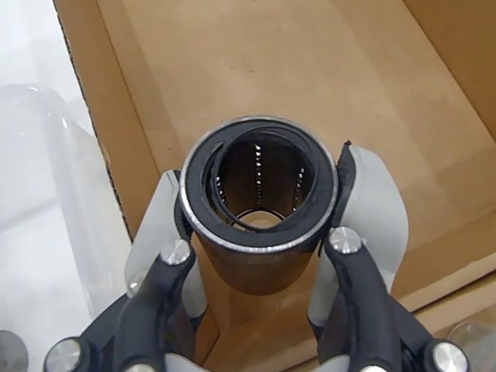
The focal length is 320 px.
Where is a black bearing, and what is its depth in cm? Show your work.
Position in the image: (256, 268)
Edges: (199, 237), (333, 162)
Size in the image = sqrt((333 - 199)^2 + (237 - 162)^2) = 154 px
Real size: about 5.1 cm
Depth = focal length * real size / size in the image = 320 * 5.1 / 154 = 10.6 cm
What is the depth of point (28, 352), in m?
0.192
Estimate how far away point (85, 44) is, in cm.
17.8
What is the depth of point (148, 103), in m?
0.216
